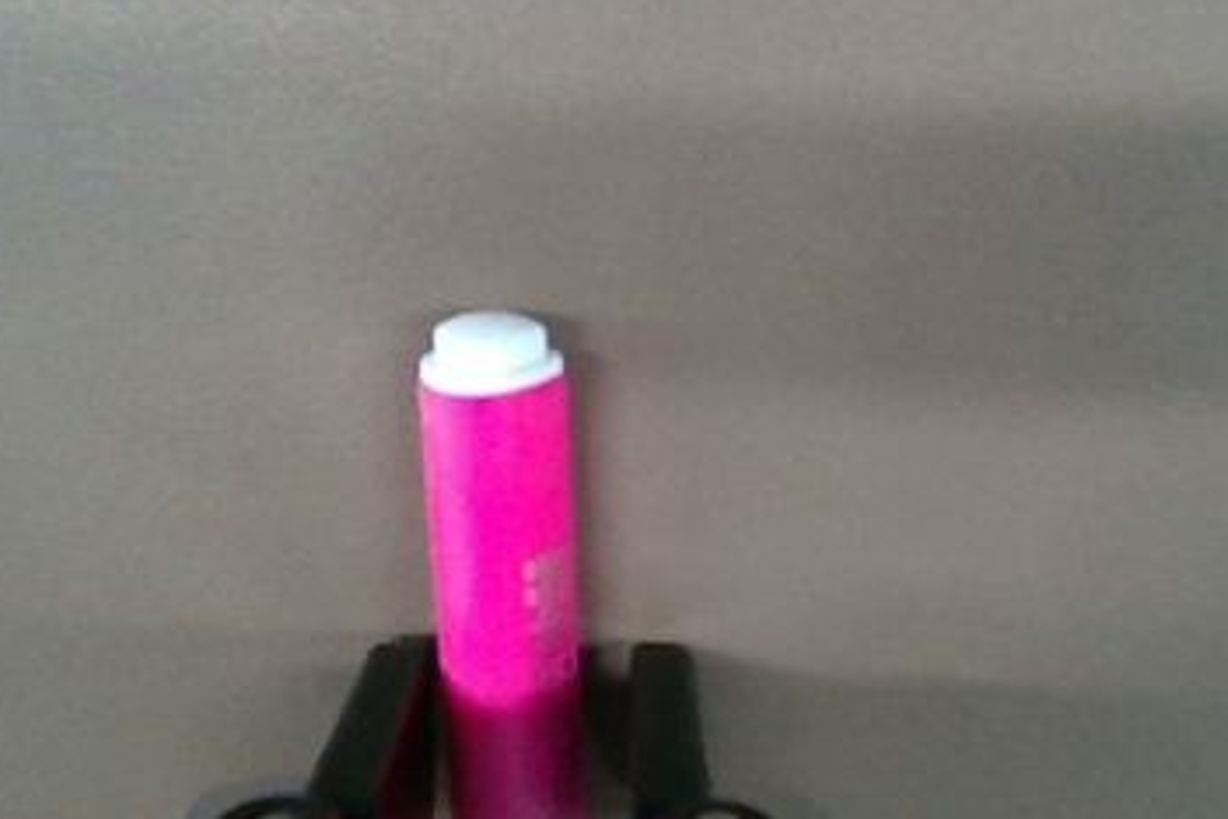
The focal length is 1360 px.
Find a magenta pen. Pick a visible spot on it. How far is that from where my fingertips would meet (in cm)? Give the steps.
Where the fingertips would meet: at (538, 736), depth ≈ 16.4 cm
Magenta pen: at (491, 379), depth ≈ 13.9 cm
Forward = object depth - fingertip depth = 13.9 - 16.4 = -2.5 cm
Right of the fingertips ≈ -0.3 cm
Down from the fingertips ≈ -4.6 cm
Straight-line distance = sqrt(forward^2 + right^2 + down^2) = sqrt((-2.5)^2 + (-0.3)^2 + (-4.6)^2) = 5.2 cm
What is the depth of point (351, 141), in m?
0.147
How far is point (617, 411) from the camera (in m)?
0.151
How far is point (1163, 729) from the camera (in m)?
0.153
